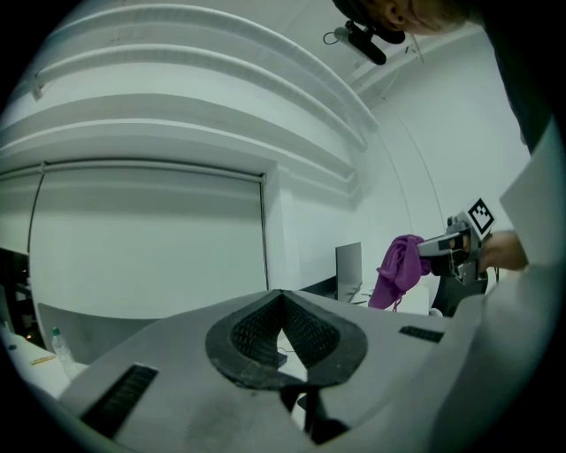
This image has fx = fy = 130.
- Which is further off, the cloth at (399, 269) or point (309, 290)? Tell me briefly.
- point (309, 290)
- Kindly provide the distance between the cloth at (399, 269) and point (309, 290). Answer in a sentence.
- It comes to 0.576 m.
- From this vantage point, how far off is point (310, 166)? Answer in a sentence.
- Its depth is about 1.083 m.
